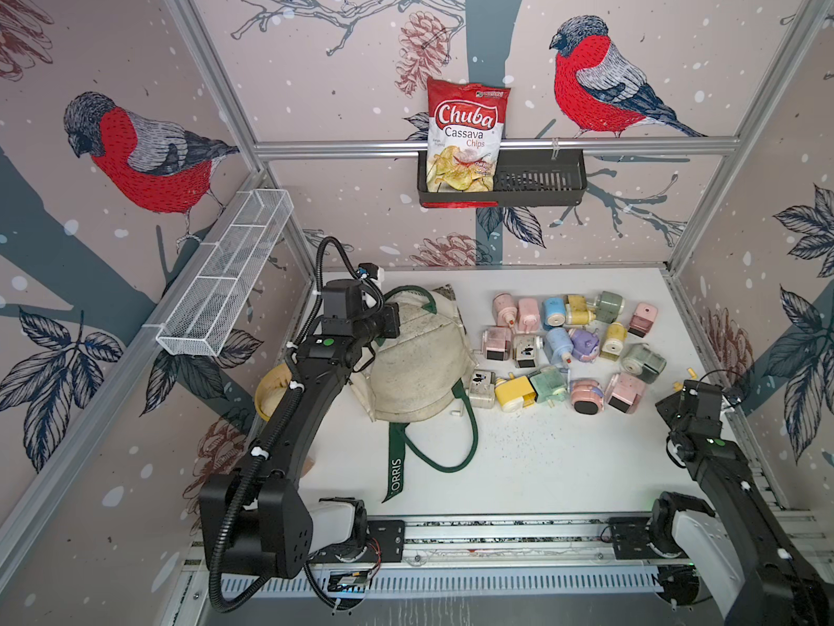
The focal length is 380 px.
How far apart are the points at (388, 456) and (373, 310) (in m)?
0.369
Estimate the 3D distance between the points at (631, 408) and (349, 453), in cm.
65.9
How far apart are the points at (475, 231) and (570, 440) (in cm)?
65.4
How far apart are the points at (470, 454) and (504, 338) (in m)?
0.299
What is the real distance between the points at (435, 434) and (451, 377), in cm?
14.8
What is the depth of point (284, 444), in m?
0.446
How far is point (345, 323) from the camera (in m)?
0.617
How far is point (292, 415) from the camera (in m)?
0.474
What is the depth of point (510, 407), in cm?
89.3
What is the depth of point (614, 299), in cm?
104.2
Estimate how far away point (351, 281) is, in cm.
66.0
